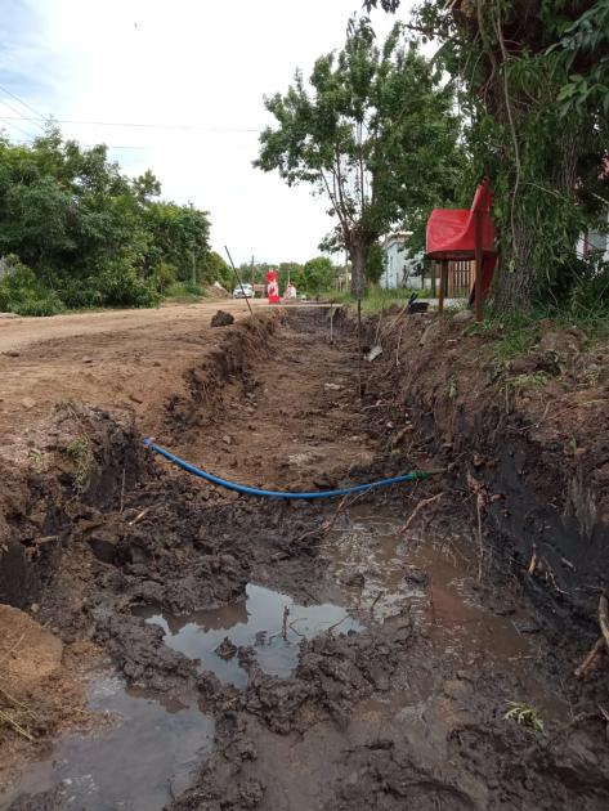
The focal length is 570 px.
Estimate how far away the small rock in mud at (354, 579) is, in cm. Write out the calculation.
Edges: (341, 578), (365, 580)
Real size ~ 17.2 cm
Apparent size = sqrt((365 - 341)**2 + (580 - 578)**2) = 24 px
Depth = focal length * real size / apparent size = 570 * 17.2 / 24 = 408.5 cm
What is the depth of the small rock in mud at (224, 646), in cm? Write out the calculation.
Edges: (220, 643), (234, 657)
Real size ~ 11.4 cm
Apparent size = sqrt((234 - 220)**2 + (657 - 643)**2) = 20 px
Depth = focal length * real size / apparent size = 570 * 11.4 / 20 = 324.9 cm
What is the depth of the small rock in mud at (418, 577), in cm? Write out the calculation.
Edges: (404, 572), (428, 579)
Real size ~ 17.1 cm
Apparent size = sqrt((428 - 404)**2 + (579 - 572)**2) = 25 px
Depth = focal length * real size / apparent size = 570 * 17.1 / 25 = 389.9 cm
